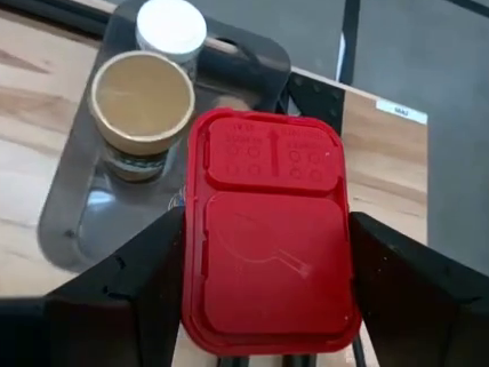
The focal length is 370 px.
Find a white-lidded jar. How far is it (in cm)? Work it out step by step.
Position in the image: (170, 25)
Endpoints: (140, 10), (201, 47)
Apparent span = √((201 - 140)² + (47 - 10)²) = 71 px
True span ≈ 4.6 cm
Depth = focal length × true span / apparent span = 370 × 4.6 / 71 = 24.0 cm
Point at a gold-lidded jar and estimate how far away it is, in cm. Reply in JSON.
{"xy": [141, 100], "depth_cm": 22.0}
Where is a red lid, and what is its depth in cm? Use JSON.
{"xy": [267, 224], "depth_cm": 9.6}
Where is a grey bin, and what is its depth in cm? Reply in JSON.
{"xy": [80, 202], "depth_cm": 29.9}
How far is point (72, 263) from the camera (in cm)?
28.3
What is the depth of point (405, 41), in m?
1.76
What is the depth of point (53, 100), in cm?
31.9
